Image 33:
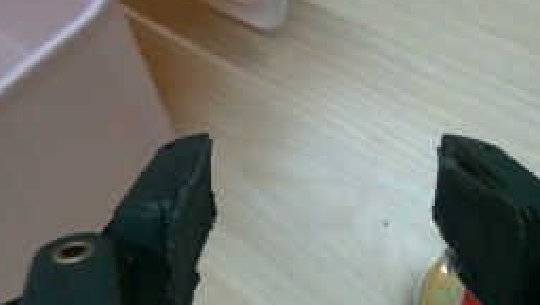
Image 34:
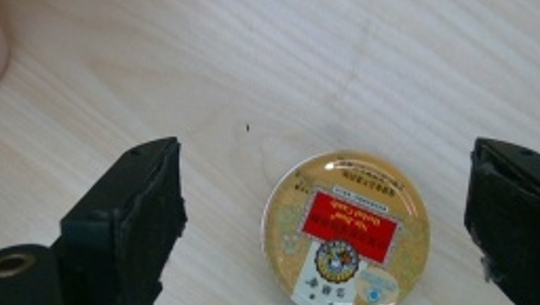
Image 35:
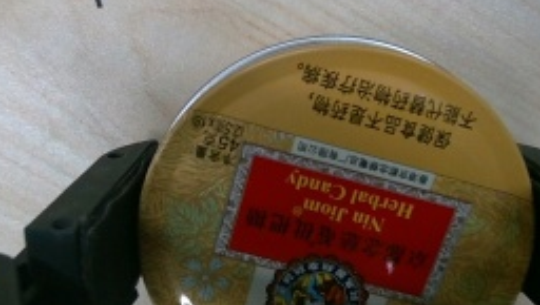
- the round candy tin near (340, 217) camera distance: 7 cm
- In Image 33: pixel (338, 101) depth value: 27 cm
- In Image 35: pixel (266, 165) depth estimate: 7 cm
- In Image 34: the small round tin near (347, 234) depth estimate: 19 cm
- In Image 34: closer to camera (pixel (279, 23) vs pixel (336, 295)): Pixel (336, 295)
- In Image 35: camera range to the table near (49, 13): 9 cm
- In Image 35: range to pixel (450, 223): 7 cm
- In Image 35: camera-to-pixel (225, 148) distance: 7 cm
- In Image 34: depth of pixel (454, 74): 22 cm
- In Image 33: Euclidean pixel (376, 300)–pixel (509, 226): 16 cm
